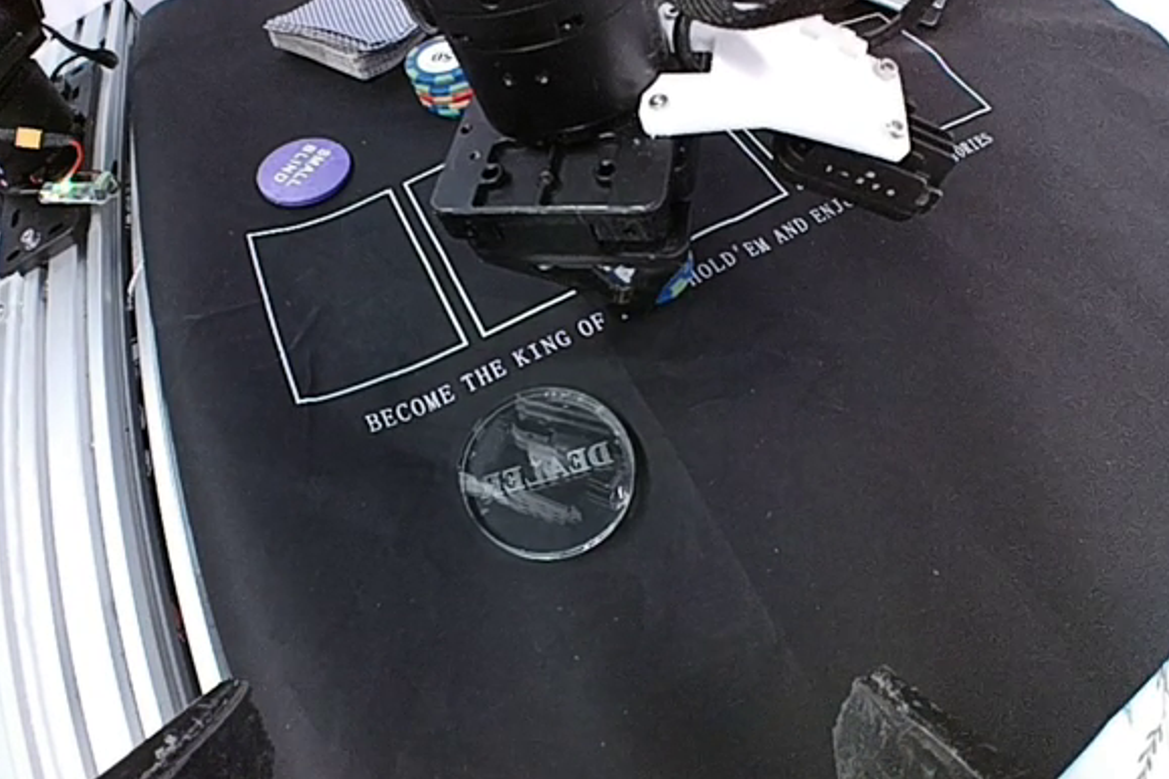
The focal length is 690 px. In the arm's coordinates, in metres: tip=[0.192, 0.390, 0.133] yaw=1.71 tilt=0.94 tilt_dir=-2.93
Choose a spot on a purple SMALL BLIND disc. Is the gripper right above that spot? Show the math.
Purple SMALL BLIND disc: at (305, 172)
Going straight down, the gripper lands at: (591, 717)
Error right in the picture ≈ -0.126 m
Error up in the picture ≈ 0.237 m
Picture right, in the arm's axes = (cos(yaw), sin(yaw)) = (cos(1.71), sin(1.71)) = (-0.139, 0.990)
Picture up, in the arm's axes = (-sin(yaw), cos(yaw)) = (-0.990, -0.139)
Move = error right × picture right + error up × picture up = -0.126 × (-0.139, 0.990) + 0.237 × (-0.990, -0.139) = (-0.217, -0.158) m
New position = tip + move = (0.192, 0.390) + (-0.217, -0.158) = (-0.025, 0.232) m
Distance to move = √((-0.217)² + (-0.158)²) = 0.268 m
Lined up (within 0.02 m)? 0.268 ≥ 0.02, so no
